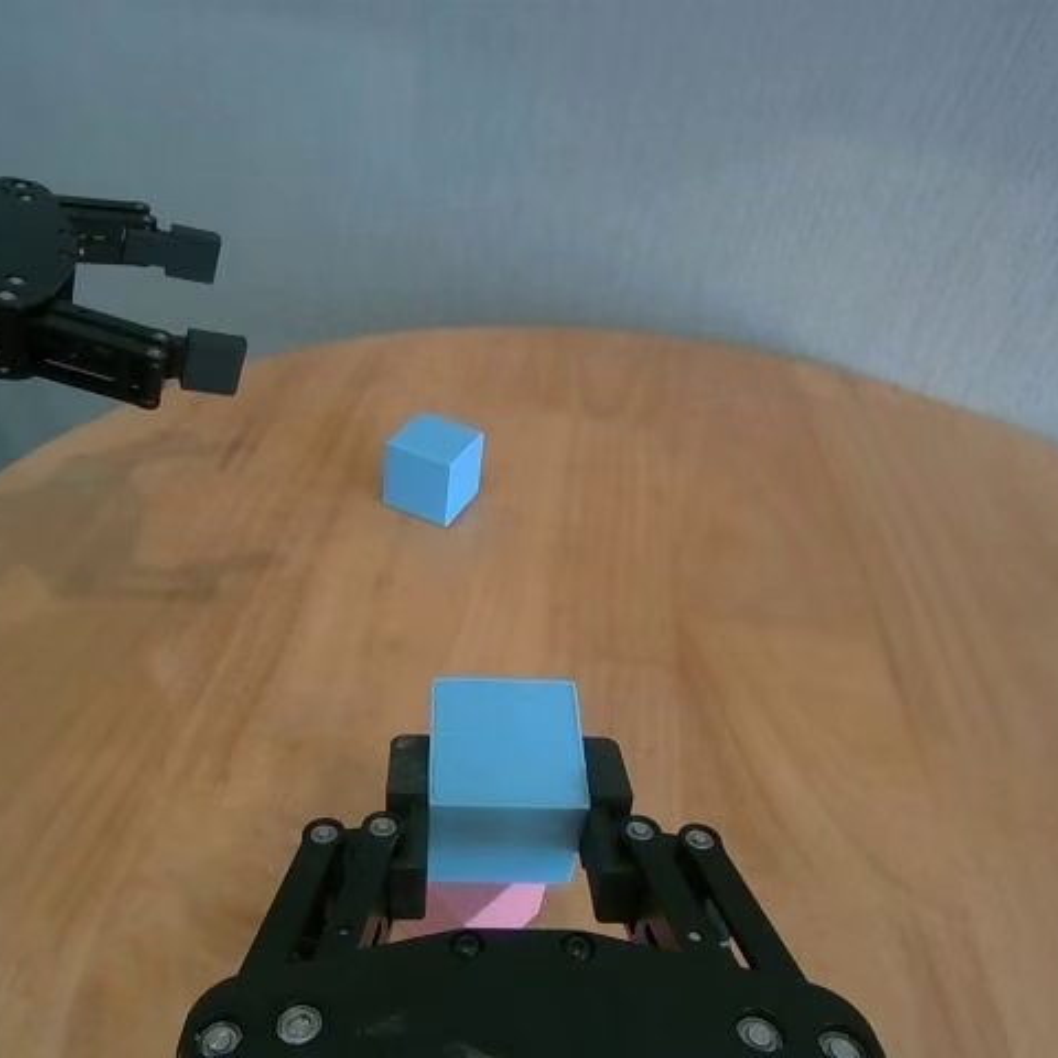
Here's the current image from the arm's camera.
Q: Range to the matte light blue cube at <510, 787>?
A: 15.6 centimeters
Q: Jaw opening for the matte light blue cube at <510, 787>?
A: 2.8 centimeters
